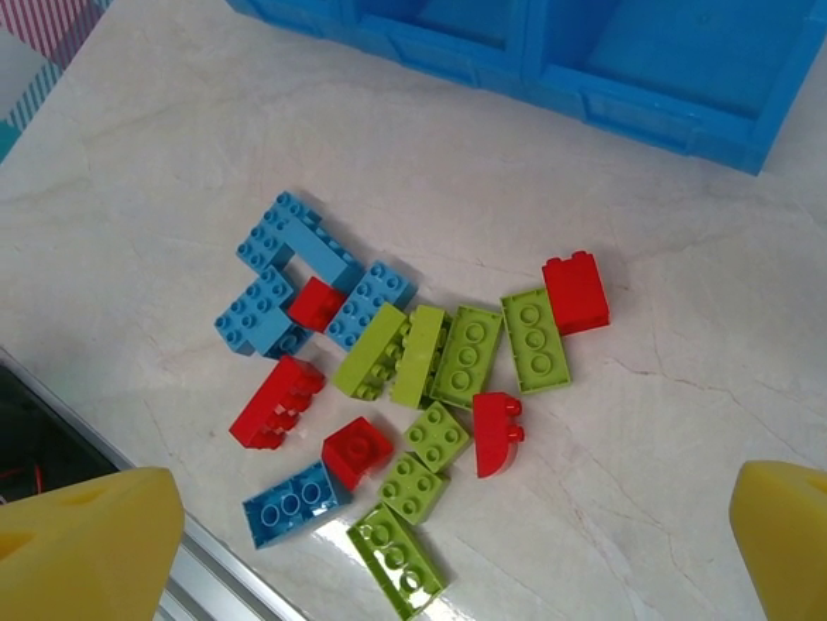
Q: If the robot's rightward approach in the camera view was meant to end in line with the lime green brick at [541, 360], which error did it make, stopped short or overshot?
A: Stopped short
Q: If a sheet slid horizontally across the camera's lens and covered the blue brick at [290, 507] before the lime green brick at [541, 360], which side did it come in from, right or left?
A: Left
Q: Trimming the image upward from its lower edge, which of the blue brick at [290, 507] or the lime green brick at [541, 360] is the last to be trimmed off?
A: The lime green brick
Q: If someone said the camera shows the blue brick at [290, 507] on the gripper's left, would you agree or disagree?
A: Agree
